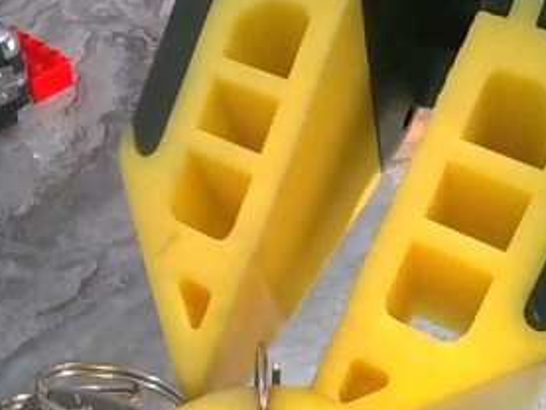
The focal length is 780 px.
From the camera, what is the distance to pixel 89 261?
39.2cm

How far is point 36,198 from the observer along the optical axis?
425 mm

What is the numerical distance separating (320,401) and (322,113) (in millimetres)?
41

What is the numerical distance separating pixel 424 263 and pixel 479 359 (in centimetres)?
1.3

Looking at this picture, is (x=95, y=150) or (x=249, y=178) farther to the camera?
(x=95, y=150)

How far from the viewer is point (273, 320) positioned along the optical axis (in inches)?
4.78

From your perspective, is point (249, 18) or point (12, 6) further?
point (12, 6)

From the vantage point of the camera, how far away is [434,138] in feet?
0.319

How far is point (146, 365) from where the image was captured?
34.7 cm

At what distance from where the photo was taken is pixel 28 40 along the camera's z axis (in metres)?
0.504

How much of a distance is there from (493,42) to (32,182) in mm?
376

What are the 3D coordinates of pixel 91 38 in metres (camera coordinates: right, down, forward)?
(-0.132, -0.121, 0.550)

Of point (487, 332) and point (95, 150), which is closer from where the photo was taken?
point (487, 332)

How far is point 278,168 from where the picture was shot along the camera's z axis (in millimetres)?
105

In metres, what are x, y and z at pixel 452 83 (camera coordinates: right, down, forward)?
(0.022, -0.015, 0.097)

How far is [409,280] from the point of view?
0.101 m

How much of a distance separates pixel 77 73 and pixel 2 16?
4.14 inches
